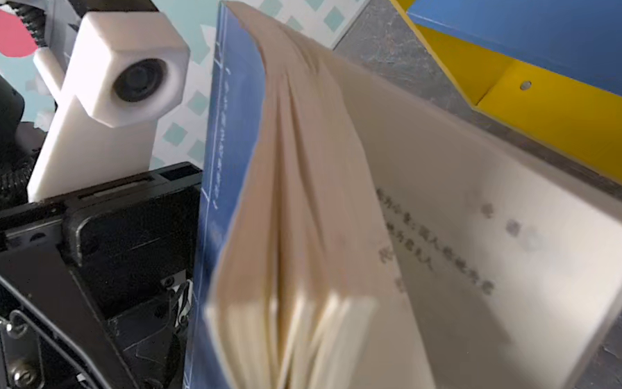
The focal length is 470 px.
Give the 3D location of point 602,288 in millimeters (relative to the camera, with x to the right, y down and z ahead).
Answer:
(43, 13, 72)

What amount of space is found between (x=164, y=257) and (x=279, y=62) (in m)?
0.129

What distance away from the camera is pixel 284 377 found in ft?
0.226

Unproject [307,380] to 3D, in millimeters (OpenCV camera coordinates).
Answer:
(-1, 25, 70)

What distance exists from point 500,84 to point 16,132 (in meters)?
0.405

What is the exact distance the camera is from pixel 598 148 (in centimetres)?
36.7

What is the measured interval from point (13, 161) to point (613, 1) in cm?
32.9

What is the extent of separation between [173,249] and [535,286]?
0.163m

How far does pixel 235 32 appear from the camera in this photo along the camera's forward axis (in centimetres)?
12.6

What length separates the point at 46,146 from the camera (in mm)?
171

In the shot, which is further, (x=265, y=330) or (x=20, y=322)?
(x=20, y=322)

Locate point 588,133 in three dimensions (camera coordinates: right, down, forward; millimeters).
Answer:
(219, -46, 376)

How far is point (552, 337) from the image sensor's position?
0.080 meters

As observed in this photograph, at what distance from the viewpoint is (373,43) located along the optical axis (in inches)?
25.01

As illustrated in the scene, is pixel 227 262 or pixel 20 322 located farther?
pixel 20 322

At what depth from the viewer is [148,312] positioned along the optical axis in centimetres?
21.1

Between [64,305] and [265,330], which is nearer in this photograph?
[265,330]

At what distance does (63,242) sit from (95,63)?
69 mm

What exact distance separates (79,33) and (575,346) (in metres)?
0.149

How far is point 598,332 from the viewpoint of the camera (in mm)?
75

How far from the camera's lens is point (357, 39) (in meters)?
0.665
